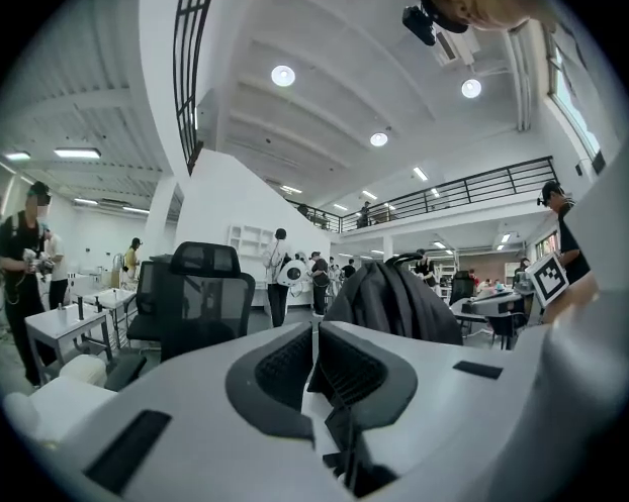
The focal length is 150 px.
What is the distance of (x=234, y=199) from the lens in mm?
3087

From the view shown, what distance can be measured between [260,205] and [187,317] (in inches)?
130.74

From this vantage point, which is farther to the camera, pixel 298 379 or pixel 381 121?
pixel 381 121

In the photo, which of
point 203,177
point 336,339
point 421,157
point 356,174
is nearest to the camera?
point 336,339

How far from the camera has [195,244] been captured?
0.693 meters

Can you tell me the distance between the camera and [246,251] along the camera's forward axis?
10.508 feet

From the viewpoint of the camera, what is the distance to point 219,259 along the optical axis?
0.731m

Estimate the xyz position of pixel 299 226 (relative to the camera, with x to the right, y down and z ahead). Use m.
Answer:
(-0.415, -0.689, 4.265)

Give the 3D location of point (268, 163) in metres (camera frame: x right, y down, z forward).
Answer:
(-1.677, -3.223, 4.985)

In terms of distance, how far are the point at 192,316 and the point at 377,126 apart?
5.594 m

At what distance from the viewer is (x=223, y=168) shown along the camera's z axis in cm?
292.8

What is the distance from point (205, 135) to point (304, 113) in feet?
9.149

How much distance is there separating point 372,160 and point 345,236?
9.578ft

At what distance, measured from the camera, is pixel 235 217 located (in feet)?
10.137

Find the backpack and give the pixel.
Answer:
(398, 300)

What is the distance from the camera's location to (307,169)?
5.339m

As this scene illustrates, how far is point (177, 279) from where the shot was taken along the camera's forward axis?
2.031 ft

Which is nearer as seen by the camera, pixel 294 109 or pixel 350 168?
pixel 294 109
